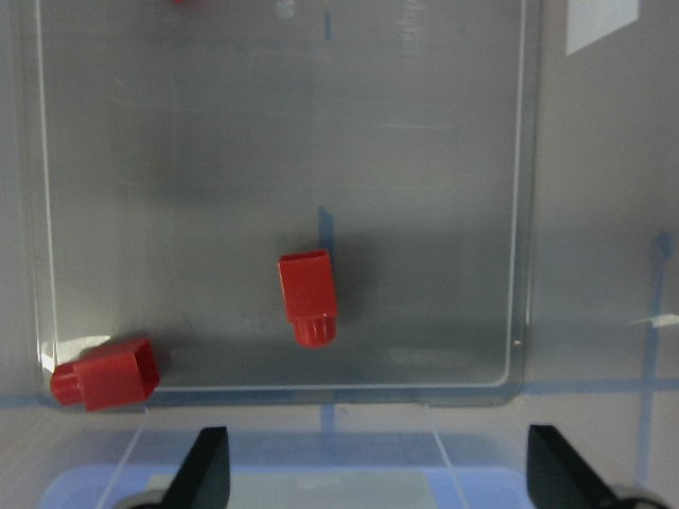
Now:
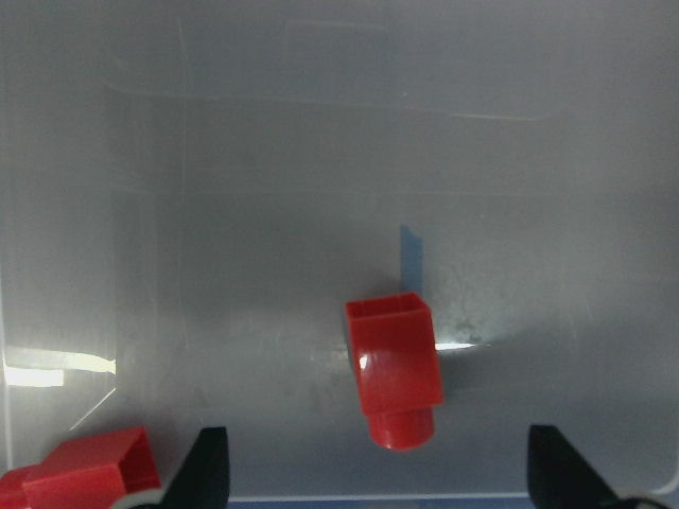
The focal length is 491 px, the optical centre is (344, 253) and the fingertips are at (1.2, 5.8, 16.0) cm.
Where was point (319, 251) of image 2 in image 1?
[264, 223]
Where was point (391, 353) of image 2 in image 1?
[305, 284]
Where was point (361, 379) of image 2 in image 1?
[286, 299]
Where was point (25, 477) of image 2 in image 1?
[74, 363]
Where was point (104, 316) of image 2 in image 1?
[119, 269]
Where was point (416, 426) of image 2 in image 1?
[324, 331]
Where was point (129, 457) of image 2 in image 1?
[140, 352]
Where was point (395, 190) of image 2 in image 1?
[314, 183]
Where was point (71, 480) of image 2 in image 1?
[105, 363]
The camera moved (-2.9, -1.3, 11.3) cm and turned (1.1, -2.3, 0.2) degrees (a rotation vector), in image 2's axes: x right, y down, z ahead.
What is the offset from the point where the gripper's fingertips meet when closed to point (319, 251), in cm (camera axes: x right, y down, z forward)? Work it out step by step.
Match in image 1: (264, 223)
Lens distortion: small
Corrected for the turn = (264, 223) rotated by (-1.1, 2.3, -0.2) degrees = (284, 233)
Shift in x = 284 - 319 = -35 px
Pixels from centre = 284 - 344 = -60 px
Depth = (focal length × move right - pixels from centre × move ahead) / shift = (491 × (-2.9) - (-60) × 11.3) / (-35) = (-1423.9 - (-678)) / (-35) = -745.9 / (-35) = 21.3 cm
Right of the camera = (x - centre x) × depth / focal length = (319 - 344) × 21.3 / 491 = -1.1 cm
Down from the camera = (y - centre y) × depth / focal length = (251 - 253) × 21.3 / 491 = -0.1 cm
Offset = (right, down, depth) - fingertips = (-1.1, -0.1, 21.3) - (1.2, 5.8, 16.0) = (-2.3, -5.9, 5.3) cm
Is that point where the fingertips would close? no
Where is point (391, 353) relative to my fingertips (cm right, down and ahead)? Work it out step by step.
Match in image 1: (305, 284)
Lens distortion: small
Corrected for the turn = (305, 284) rotated by (-1.1, 2.3, -0.2) degrees = (325, 293)
Shift in x = 325 - 391 = -66 px
Pixels from centre = 325 - 344 = -19 px
Depth = (focal length × move right - pixels from centre × move ahead) / shift = (491 × (-2.9) - (-19) × 11.3) / (-66) = (-1423.9 - (-214.7)) / (-66) = -1209.2 / (-66) = 18.3 cm
Right of the camera = (x - centre x) × depth / focal length = (391 - 344) × 18.3 / 491 = 1.8 cm
Down from the camera = (y - centre y) × depth / focal length = (353 - 253) × 18.3 / 491 = 3.7 cm
Offset = (right, down, depth) - fingertips = (1.8, 3.7, 18.3) - (1.2, 5.8, 16.0) = (0.6, -2.1, 2.3) cm
Is that point where the fingertips would close? no
